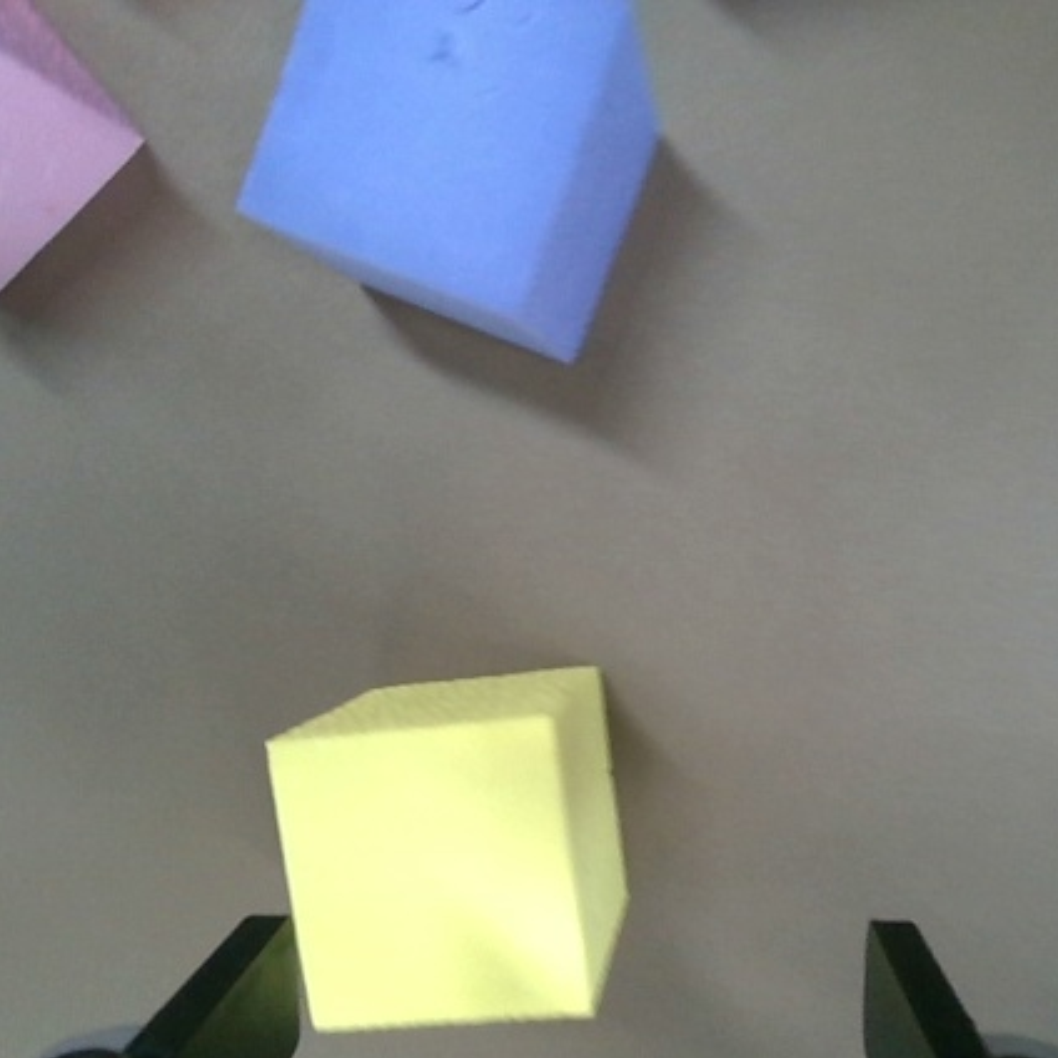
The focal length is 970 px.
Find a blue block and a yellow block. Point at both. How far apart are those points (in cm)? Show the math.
Blue block: at (452, 148), depth ≈ 18.0 cm
Yellow block: at (447, 809), depth ≈ 19.2 cm
Offset across the image ≈ 12.6 cm
Depth offset = 19.2 - 18.0 = 1.2 cm
Straight-line distance = sqrt(offset across the image^2 + depth offset^2) = sqrt(12.6^2 + 1.2^2) = 12.7 cm
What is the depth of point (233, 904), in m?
0.266
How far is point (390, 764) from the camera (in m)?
0.192
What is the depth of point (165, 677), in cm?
26.1
